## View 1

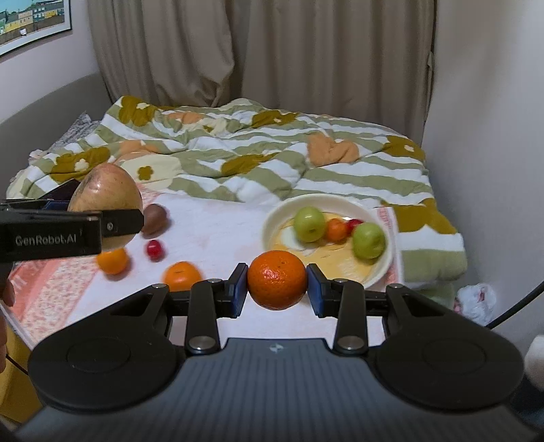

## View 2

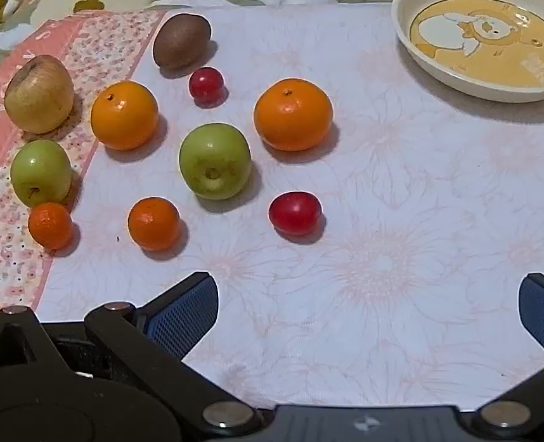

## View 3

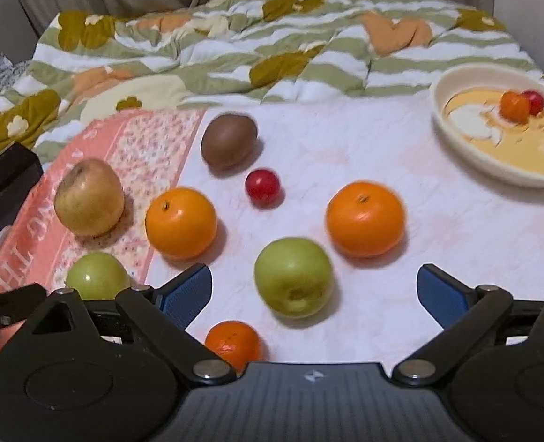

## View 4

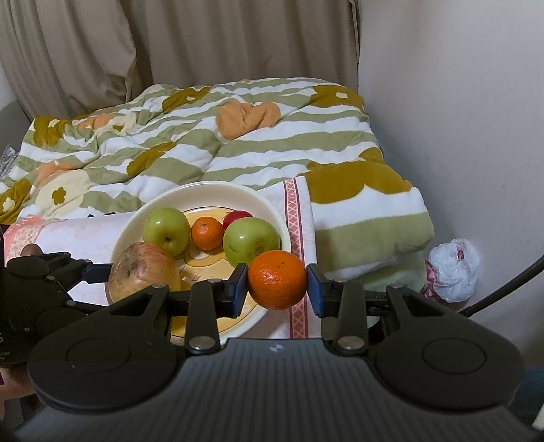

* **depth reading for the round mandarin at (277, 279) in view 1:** 11.8 cm
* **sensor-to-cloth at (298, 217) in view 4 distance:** 29.5 cm
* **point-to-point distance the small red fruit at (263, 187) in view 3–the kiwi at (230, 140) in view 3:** 6.4 cm
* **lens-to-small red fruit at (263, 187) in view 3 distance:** 29.0 cm
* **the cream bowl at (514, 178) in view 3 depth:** 24.7 cm
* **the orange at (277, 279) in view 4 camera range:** 11.9 cm
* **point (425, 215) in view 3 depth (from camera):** 26.9 cm
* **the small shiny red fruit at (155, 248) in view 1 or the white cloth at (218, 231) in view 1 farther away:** the white cloth
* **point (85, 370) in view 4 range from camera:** 3.6 cm
